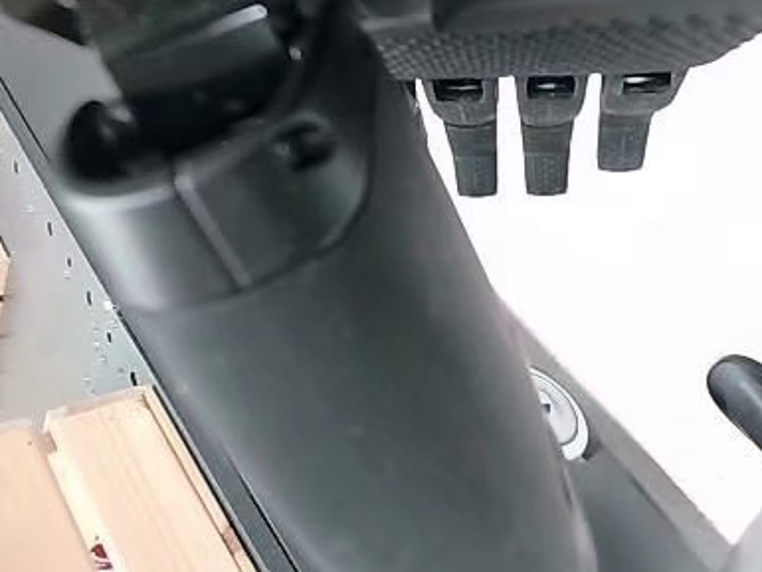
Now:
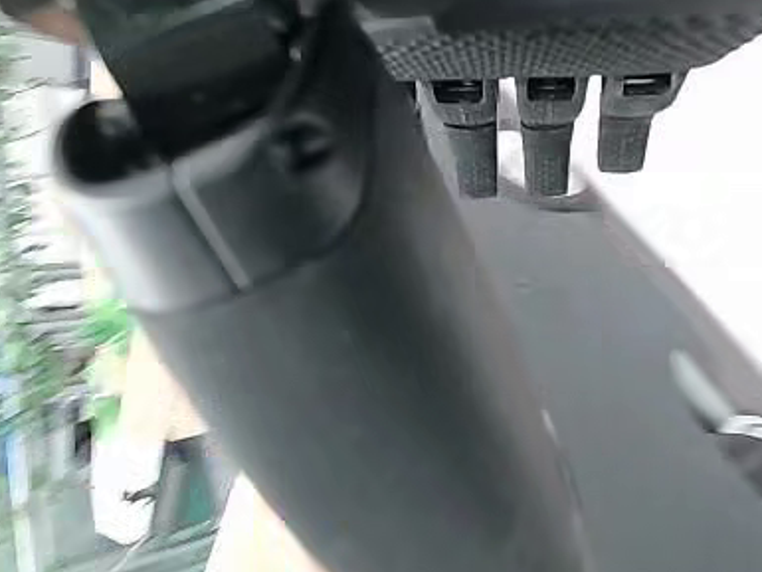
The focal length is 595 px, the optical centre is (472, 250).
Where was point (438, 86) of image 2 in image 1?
on the gripper
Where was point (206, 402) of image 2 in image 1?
on the gripper
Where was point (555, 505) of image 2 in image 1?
on the gripper
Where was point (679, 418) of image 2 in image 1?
hidden
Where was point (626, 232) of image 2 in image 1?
hidden
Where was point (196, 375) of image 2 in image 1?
on the gripper
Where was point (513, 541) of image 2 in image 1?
on the gripper
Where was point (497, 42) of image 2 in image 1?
on the gripper
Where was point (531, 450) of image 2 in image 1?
on the gripper
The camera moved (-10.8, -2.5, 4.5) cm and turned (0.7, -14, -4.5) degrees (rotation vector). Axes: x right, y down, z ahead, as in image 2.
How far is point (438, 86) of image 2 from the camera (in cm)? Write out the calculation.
Match in image 1: it moves with the camera, so can't triangulate
Depth ≈ 11.5 cm
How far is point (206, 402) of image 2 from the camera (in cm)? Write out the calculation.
Match in image 1: it moves with the camera, so can't triangulate
Depth ≈ 6.7 cm
